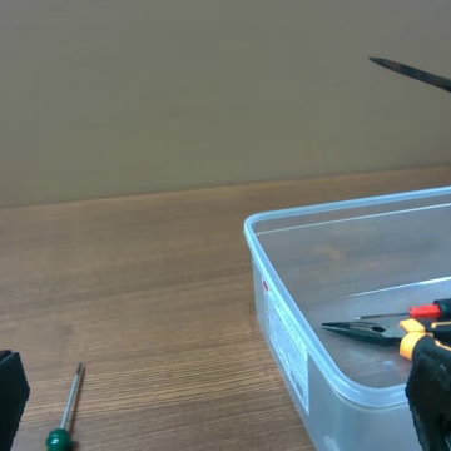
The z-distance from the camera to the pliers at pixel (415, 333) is 31.3cm.
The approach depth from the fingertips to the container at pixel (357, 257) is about 24.9cm.
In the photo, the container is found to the right of the gripper.
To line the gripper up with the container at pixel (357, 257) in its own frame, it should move 12.5cm right and 11.5cm down.
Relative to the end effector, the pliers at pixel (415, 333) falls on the right.
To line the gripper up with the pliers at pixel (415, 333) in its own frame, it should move 15.1cm right and 14.0cm down.
